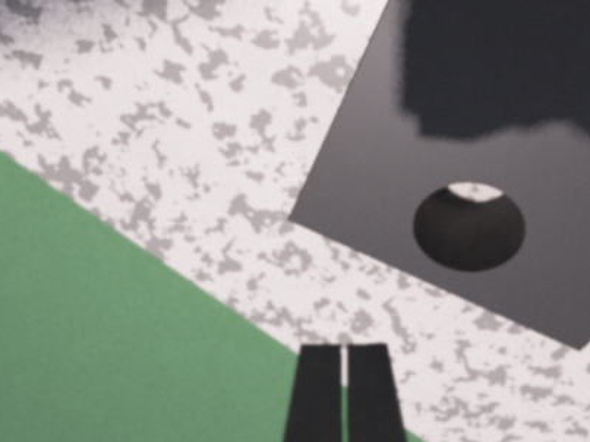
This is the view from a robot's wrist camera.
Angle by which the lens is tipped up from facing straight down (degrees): 40
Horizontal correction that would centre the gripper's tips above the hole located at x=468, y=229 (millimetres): 38
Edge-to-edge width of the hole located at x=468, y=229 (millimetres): 34
